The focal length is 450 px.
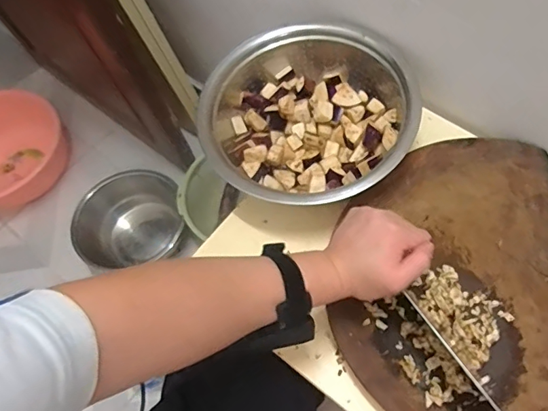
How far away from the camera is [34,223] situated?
1.270 m

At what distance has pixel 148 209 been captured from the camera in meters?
1.228

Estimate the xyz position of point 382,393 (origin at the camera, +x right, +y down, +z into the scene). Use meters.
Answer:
(0.117, 0.202, 0.468)

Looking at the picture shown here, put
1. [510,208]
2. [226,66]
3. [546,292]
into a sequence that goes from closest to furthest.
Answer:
[546,292] → [510,208] → [226,66]

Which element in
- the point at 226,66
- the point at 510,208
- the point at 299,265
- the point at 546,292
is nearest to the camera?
the point at 299,265

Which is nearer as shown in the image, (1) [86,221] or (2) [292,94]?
(2) [292,94]

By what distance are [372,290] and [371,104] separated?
0.323 m

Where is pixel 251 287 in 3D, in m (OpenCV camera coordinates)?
(-0.017, 0.069, 0.382)

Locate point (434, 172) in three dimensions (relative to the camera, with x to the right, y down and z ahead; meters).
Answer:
(0.210, -0.043, 0.563)

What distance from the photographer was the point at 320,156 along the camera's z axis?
62.0 centimetres

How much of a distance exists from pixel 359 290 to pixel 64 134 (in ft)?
3.891

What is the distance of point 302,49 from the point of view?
0.665 m

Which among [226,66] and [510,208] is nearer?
[510,208]

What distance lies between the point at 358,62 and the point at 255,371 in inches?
17.81

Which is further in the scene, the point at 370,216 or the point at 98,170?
the point at 98,170

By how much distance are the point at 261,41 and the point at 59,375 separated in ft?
1.662

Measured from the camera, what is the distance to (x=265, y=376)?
524 millimetres

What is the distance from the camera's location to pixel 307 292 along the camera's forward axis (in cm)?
40.7

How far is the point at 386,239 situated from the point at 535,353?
22.1 cm

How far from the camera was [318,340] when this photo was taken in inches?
21.20

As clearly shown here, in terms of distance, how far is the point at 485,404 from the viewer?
44.1cm

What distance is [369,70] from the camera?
0.659 metres

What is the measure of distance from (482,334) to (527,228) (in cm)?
14.8
